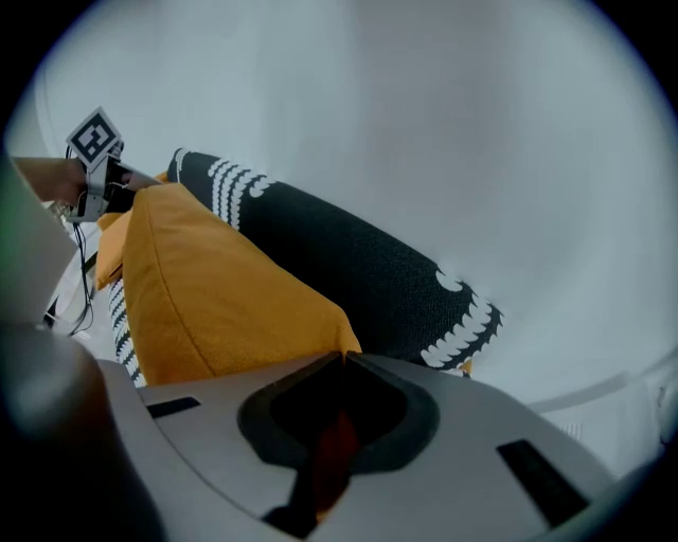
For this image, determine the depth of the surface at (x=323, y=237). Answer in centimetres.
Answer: 23.8
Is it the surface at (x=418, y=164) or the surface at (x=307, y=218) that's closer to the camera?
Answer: surface at (x=418, y=164)
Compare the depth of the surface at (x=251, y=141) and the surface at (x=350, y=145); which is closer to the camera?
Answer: surface at (x=350, y=145)
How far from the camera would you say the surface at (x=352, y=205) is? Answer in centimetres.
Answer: 23.3
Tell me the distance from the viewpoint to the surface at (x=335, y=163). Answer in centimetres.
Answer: 20.4
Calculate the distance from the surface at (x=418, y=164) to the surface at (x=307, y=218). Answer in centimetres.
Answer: 17.4
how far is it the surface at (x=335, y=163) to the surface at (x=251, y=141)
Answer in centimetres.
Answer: 23.0
